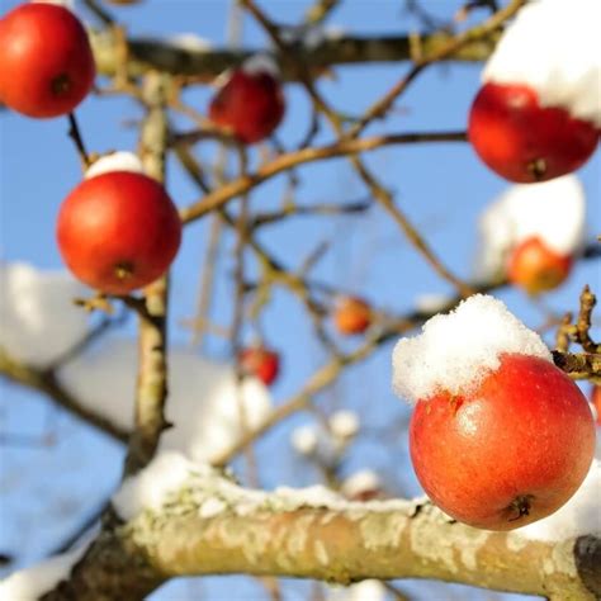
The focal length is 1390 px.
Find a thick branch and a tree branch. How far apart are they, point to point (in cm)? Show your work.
Thick branch: at (152, 294), depth ≈ 84.8 cm
Tree branch: at (298, 52), depth ≈ 108.7 cm
Offset in the image plane ≈ 21.1 cm
Depth offset = 108.7 − 84.8 = 23.9 cm
Total distance = √(offset in the image plane² + depth offset²) = √(21.1² + 23.9²) = 31.9 cm
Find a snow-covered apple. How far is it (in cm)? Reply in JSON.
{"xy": [492, 417], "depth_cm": 52.0}
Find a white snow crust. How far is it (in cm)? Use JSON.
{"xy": [460, 349], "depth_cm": 53.1}
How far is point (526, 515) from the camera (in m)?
0.530
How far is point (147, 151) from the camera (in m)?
0.902
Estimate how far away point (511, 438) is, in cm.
51.9
